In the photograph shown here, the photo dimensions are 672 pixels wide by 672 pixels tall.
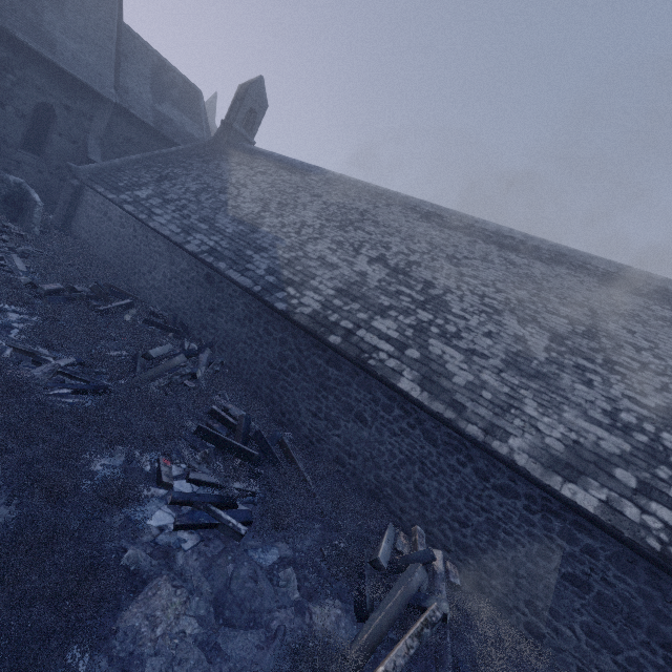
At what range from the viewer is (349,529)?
6047 mm

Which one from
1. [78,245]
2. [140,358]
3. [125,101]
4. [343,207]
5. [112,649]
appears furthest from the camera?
[125,101]

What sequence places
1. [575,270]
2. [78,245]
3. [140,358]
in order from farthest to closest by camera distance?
[78,245] > [575,270] > [140,358]

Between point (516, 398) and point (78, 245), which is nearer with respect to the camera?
point (516, 398)

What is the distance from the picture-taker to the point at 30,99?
15.9 meters

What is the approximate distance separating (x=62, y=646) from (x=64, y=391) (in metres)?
4.36

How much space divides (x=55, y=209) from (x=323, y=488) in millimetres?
21473

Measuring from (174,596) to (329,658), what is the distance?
1964mm

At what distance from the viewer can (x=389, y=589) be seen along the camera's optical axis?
534 centimetres

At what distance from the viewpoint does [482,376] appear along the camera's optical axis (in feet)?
25.2

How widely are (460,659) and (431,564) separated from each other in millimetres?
1508

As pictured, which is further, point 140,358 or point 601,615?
point 140,358

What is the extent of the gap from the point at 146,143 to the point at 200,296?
50.5 feet

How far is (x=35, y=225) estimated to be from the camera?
1307cm

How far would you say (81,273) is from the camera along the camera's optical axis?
1202 cm

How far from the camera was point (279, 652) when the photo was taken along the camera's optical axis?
159 inches

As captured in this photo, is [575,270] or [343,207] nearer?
[575,270]

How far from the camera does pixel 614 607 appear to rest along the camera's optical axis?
5426 millimetres

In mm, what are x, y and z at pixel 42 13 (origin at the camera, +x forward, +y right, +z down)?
(15570, -13600, -14962)

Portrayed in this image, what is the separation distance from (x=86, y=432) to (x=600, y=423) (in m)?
9.47

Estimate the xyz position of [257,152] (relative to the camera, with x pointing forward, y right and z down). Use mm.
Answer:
(19641, -4573, -10710)

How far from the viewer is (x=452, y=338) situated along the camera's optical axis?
8.58 m

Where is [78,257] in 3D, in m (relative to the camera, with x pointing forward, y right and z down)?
(13.05, -10.02, -3.04)
